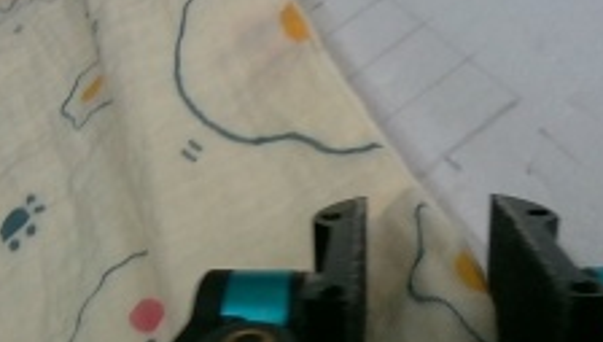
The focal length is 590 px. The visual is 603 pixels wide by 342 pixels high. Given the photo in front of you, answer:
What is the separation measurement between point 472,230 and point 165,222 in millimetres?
70

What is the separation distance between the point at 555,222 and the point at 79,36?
18.6cm

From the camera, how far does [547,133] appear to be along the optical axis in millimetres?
133

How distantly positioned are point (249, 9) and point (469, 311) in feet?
0.40

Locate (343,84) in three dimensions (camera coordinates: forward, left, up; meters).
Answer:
(0.157, -0.011, 0.023)

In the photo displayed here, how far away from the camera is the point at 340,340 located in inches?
2.83

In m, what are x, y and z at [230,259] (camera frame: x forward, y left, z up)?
(0.125, 0.015, -0.019)

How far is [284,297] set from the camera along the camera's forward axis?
0.08m

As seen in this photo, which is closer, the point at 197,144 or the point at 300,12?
the point at 197,144

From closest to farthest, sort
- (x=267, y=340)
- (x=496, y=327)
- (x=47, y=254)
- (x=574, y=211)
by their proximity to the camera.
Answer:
(x=267, y=340) → (x=496, y=327) → (x=574, y=211) → (x=47, y=254)

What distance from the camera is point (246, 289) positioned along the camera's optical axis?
0.08 meters

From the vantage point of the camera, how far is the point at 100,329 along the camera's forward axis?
146 millimetres

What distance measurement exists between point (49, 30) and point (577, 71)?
0.18m

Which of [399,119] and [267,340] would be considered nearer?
[267,340]

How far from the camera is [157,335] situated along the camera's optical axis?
126 mm

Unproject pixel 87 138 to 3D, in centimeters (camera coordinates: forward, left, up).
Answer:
(18.8, 6.4, 0.9)

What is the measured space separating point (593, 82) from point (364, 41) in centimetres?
6.4

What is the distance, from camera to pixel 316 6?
0.609 ft

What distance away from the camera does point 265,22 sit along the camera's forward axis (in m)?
0.18

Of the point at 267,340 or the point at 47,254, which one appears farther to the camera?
the point at 47,254

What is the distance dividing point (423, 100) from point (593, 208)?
51 mm

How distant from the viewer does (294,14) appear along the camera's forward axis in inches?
7.05

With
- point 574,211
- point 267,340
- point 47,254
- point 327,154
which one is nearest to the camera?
point 267,340
